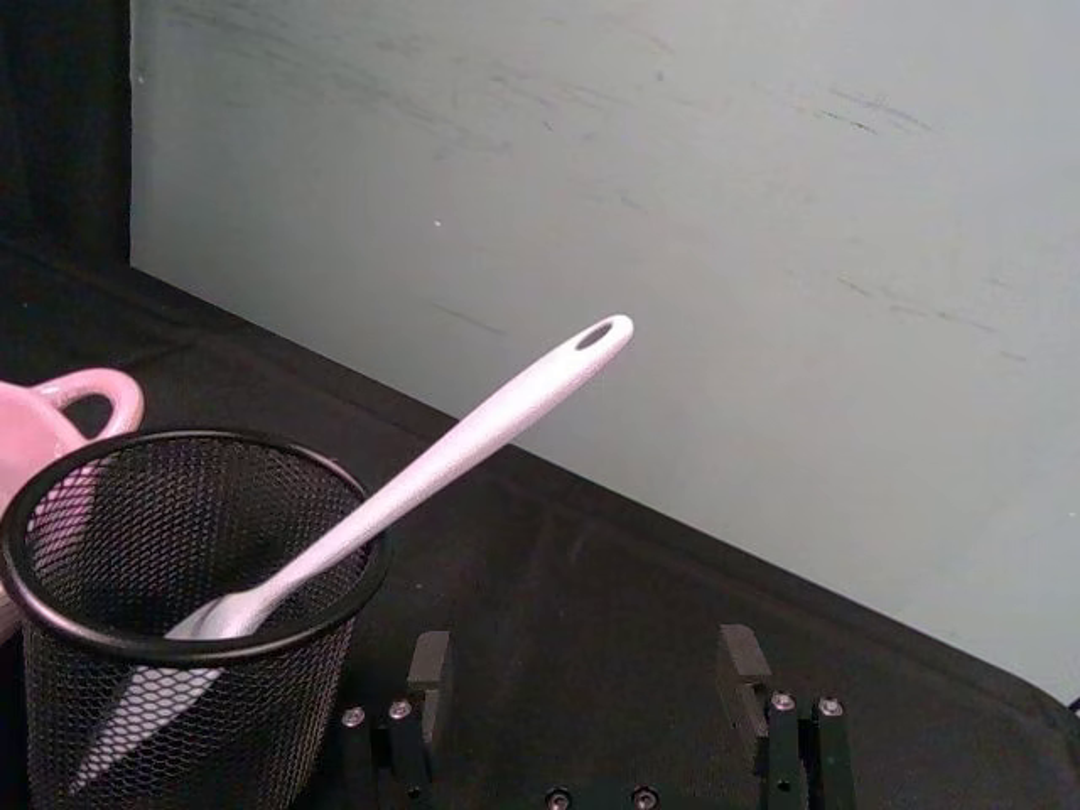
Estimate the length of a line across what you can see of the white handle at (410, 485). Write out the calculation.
Actual span ≈ 12.9 cm
Edges: (261, 597), (630, 320)
Span in the image = √((630 − 261)² + (597 − 320)²) = 461 px
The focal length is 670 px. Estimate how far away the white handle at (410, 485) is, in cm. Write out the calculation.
Distance = focal length × actual span / span in the image = 670 × 12.9 / 461 = 18.7 cm
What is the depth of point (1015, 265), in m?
0.590
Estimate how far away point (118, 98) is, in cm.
76.0
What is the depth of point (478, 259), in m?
0.738
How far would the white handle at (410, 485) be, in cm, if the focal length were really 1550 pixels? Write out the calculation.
Distance = focal length × actual span / span in the image = 1550 × 12.9 / 461 = 43.4 cm
